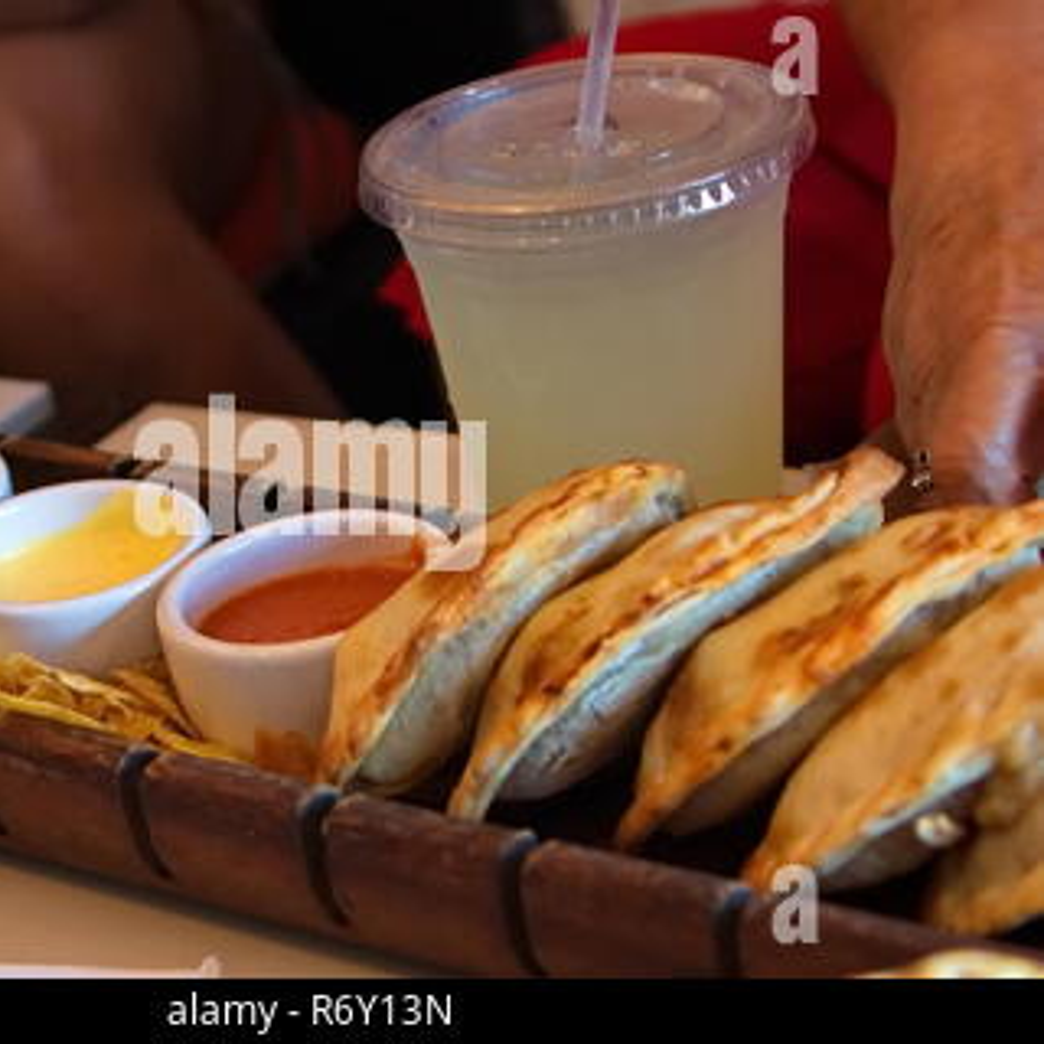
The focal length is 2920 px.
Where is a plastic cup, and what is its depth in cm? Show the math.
Location: (605, 265)
Edges: (500, 76), (735, 494)
Size in pixels = sqrt((735 - 500)^2 + (494 - 76)^2) = 480 px
Real size ≈ 11.0 cm
Depth = focal length * real size / size in pixels = 2920 * 11.0 / 480 = 66.9 cm
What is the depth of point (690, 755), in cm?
54.4
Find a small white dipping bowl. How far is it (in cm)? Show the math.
Location: (269, 670)
Edges: (194, 722), (363, 513)
Size in pixels = sqrt((363 - 194)^2 + (722 - 513)^2) = 269 px
Real size ≈ 5.7 cm
Depth = focal length * real size / size in pixels = 2920 * 5.7 / 269 = 61.9 cm
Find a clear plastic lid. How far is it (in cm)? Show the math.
Location: (566, 184)
Edges: (363, 184), (810, 122)
Size in pixels = sqrt((810 - 363)^2 + (184 - 122)^2) = 451 px
Real size ≈ 10.3 cm
Depth = focal length * real size / size in pixels = 2920 * 10.3 / 451 = 66.7 cm
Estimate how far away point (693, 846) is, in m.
0.57
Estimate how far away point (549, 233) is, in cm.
64.9
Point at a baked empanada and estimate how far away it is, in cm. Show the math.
Location: (647, 631)
Edges: (448, 810), (879, 451)
Size in pixels = sqrt((879 - 448)^2 + (810 - 451)^2) = 561 px
Real size ≈ 10.8 cm
Depth = focal length * real size / size in pixels = 2920 * 10.8 / 561 = 56.2 cm
